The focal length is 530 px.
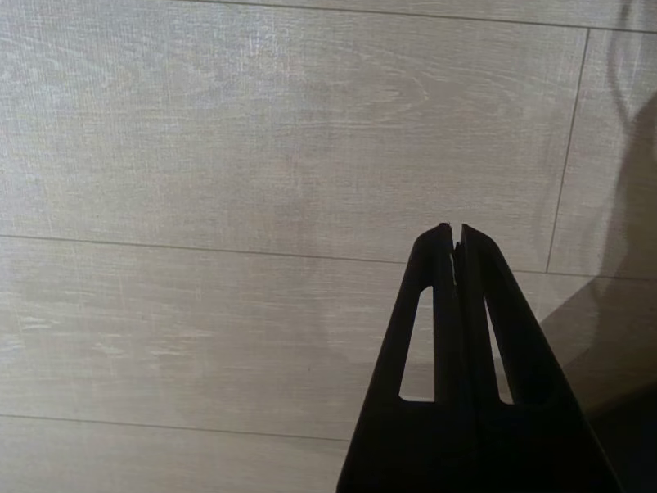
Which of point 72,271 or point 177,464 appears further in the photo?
point 177,464

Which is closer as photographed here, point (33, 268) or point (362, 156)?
point (362, 156)

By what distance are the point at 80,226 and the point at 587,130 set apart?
43.5cm

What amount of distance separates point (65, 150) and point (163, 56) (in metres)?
0.119

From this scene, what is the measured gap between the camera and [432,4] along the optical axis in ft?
1.264

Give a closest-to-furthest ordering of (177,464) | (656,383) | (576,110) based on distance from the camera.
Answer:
(576,110)
(656,383)
(177,464)

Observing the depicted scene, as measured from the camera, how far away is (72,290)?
526 mm

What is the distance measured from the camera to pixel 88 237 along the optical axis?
0.503m

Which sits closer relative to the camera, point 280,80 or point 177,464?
point 280,80

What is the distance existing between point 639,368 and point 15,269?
582 mm

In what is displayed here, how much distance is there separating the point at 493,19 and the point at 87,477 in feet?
1.992

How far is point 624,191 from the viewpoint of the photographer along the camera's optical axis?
1.328 feet

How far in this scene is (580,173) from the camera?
407 millimetres

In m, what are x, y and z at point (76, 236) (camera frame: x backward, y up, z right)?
(-0.505, 0.008, -0.217)

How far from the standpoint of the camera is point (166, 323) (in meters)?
0.522

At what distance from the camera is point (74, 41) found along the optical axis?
44.3 centimetres

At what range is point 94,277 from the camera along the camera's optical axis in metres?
0.517

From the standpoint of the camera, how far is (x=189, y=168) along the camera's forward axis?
46.3cm

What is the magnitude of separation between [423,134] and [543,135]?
0.095 metres

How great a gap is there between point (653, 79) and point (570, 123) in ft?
0.220

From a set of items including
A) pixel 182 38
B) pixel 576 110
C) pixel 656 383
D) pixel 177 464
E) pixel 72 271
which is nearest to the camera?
pixel 576 110

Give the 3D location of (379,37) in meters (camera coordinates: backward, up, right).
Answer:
(-0.400, 0.156, 0.040)

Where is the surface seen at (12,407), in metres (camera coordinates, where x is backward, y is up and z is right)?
(-0.590, -0.166, -0.319)
